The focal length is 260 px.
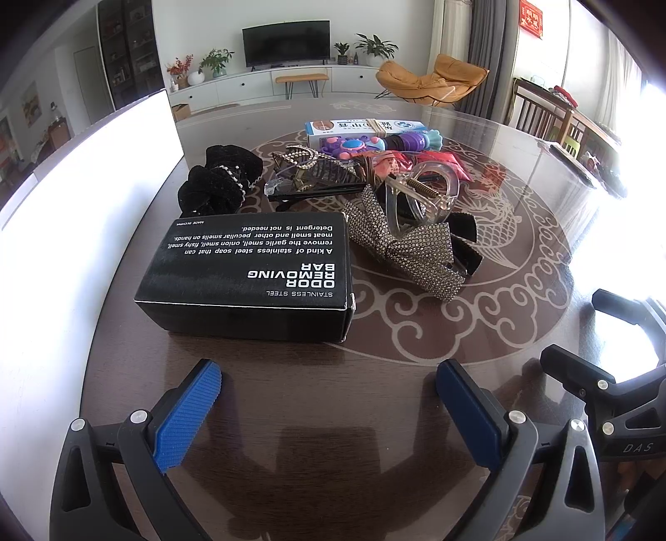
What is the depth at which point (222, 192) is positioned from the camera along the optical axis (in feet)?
0.501

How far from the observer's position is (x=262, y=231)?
4.75 inches

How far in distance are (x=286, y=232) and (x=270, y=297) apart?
3.7 cm

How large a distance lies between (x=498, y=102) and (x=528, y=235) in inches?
98.18

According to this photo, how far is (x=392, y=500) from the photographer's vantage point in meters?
0.079

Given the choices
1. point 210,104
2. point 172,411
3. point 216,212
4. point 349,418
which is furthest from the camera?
point 210,104

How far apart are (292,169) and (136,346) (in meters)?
0.159

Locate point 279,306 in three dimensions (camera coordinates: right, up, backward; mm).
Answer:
(-18, -7, -96)

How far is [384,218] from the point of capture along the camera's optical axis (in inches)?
5.49

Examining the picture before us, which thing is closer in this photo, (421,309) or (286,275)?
(286,275)

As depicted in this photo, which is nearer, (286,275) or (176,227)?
(286,275)

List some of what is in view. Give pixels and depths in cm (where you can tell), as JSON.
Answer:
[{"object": "brown jewelled clip", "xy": [316, 171], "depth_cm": 18.3}, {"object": "black scrunchie", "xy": [221, 183], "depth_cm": 15.2}, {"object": "white-blue box", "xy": [366, 127], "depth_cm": 23.7}, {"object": "rhinestone bow clip", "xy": [408, 250], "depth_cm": 12.9}, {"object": "white board", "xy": [83, 187]}]

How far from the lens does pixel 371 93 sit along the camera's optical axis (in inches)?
80.14

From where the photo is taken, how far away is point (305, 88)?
77.18 inches

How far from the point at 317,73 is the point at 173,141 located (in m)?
2.514

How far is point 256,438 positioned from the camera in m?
0.097

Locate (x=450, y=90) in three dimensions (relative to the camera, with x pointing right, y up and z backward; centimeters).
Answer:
(85.0, 135.8, -120.9)

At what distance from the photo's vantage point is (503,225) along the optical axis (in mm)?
181
